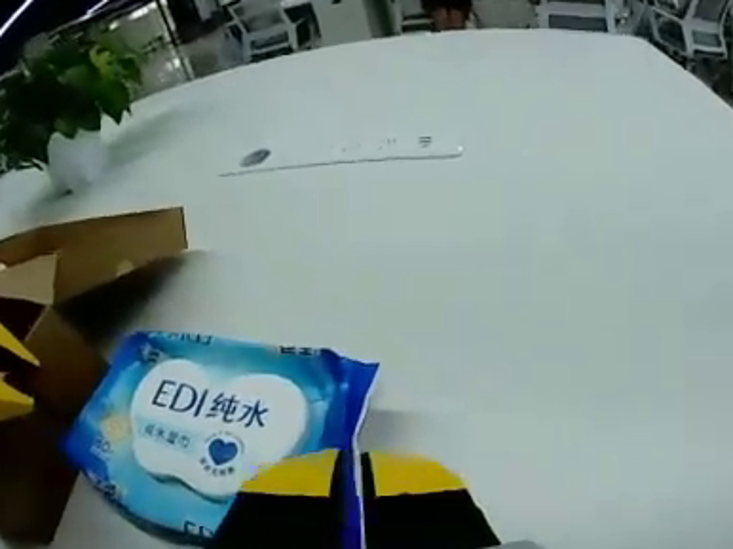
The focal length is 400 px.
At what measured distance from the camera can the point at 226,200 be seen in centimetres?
41.8

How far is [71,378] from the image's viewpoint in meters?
0.215

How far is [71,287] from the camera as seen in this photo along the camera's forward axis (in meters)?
0.216

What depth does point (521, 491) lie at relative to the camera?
0.163 meters

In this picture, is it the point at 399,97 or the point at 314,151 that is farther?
the point at 399,97

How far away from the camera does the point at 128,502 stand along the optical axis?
0.160 m

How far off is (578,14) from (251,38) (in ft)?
8.306

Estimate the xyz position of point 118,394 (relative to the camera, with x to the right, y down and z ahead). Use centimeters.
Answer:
(-15.3, 7.4, 20.5)

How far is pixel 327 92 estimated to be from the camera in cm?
60.8

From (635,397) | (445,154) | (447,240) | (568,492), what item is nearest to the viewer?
(568,492)

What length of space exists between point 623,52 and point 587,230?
23.64 inches

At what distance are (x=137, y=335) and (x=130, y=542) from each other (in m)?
0.138

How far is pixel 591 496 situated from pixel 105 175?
81.8 cm

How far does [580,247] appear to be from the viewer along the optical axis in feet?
0.862

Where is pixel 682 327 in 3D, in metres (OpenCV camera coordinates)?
(0.203, 0.034, 0.195)

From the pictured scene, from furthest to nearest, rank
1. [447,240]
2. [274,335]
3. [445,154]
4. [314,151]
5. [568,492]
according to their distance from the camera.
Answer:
1. [314,151]
2. [445,154]
3. [447,240]
4. [274,335]
5. [568,492]

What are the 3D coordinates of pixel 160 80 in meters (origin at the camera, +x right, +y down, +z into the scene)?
(-2.760, -2.637, 4.430)

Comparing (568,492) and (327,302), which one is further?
(327,302)

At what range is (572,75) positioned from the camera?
502mm

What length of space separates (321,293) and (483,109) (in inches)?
12.82

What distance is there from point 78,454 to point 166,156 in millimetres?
540

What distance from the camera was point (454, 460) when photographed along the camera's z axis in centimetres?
18.3

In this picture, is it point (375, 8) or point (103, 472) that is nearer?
point (103, 472)
